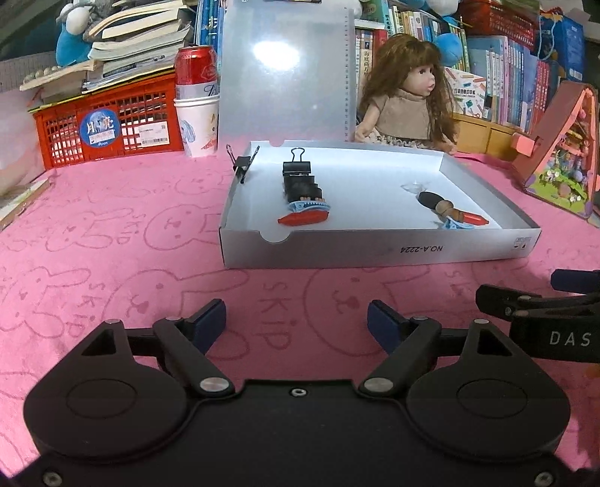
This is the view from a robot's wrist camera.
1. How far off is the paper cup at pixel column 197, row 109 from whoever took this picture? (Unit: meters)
0.369 m.
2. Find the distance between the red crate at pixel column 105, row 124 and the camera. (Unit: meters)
0.410 m.
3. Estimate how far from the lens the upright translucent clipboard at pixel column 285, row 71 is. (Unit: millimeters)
394 mm.
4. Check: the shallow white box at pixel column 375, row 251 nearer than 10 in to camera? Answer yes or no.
Yes.
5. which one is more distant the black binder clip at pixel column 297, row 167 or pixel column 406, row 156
Pixel column 406, row 156.
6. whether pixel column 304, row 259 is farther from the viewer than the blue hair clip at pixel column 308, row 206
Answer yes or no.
No.
